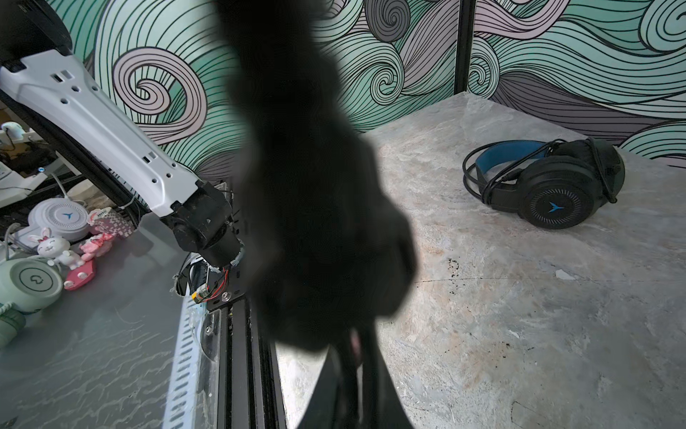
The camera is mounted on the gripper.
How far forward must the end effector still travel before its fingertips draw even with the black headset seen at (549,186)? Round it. Around 10 inches to go.
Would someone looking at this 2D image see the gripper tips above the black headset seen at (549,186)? No.
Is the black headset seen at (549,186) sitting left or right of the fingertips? Right, I think.
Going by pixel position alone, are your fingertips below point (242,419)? No.
